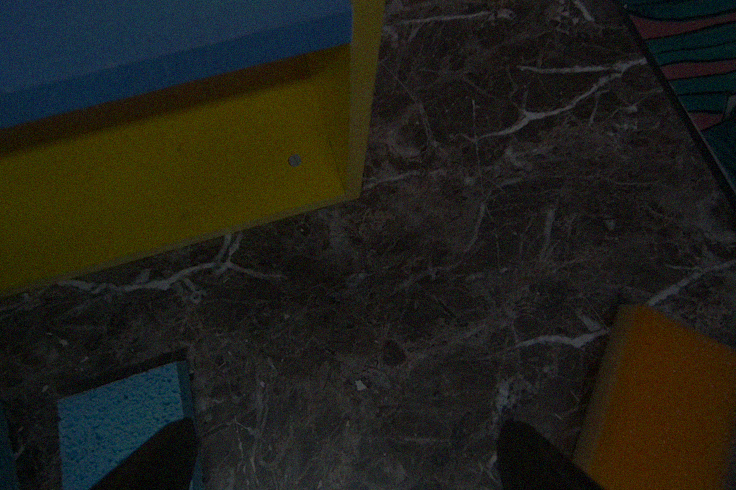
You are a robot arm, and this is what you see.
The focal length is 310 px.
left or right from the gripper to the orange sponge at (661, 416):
Right.
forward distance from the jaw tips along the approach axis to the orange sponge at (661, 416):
7 centimetres.
